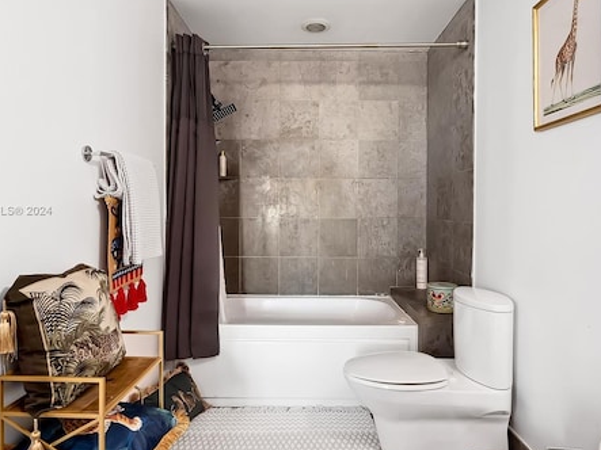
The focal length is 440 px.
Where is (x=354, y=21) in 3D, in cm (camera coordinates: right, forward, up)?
(34, 270, 129)

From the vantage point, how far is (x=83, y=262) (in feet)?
5.46

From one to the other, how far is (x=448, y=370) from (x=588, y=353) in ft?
2.40

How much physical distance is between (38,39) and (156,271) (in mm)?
1320

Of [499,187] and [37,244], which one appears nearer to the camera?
[37,244]

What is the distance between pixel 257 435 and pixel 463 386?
106cm

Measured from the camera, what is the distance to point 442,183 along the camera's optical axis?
2.88m

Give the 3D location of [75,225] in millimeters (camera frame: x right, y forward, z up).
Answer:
(-811, 1602, -1)

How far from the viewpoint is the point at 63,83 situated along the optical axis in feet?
4.88

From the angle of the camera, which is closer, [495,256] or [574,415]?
[574,415]

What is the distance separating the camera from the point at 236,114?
3.31m

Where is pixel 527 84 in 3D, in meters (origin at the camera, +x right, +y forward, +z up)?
(0.94, 1.77, 0.58)

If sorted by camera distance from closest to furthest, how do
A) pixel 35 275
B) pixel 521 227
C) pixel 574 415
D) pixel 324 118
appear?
pixel 35 275 < pixel 574 415 < pixel 521 227 < pixel 324 118

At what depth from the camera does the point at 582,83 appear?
137cm

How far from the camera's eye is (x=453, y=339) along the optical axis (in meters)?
2.27

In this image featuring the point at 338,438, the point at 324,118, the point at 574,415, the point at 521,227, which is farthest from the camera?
the point at 324,118

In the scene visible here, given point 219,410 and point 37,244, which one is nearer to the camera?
point 37,244

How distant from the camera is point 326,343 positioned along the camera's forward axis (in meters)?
2.53

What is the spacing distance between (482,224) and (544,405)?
90 centimetres

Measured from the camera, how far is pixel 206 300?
2507 millimetres

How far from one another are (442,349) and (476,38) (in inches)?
67.2

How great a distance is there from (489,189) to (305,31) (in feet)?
5.27

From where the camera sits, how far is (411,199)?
10.8 ft
